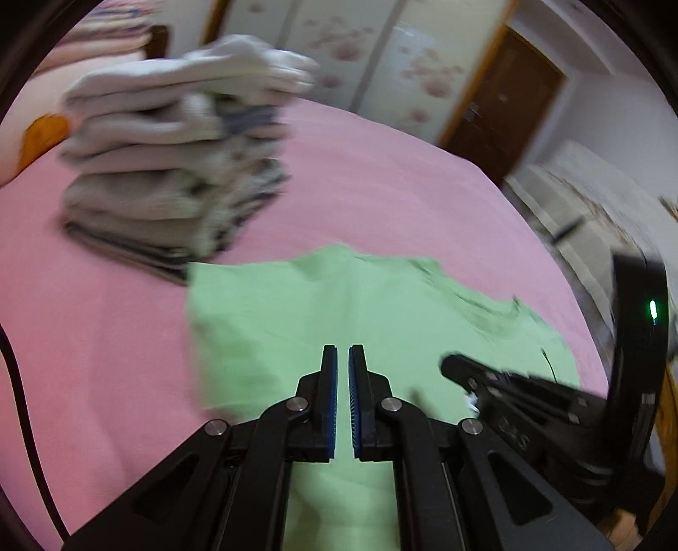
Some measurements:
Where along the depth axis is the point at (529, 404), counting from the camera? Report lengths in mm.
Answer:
99
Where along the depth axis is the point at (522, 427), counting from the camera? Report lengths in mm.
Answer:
74
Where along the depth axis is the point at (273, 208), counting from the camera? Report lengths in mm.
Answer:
321
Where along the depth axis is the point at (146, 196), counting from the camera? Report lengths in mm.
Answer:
147
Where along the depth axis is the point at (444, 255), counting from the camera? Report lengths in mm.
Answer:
359
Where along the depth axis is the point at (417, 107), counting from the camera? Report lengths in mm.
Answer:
1530
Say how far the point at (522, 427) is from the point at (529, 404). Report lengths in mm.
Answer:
37
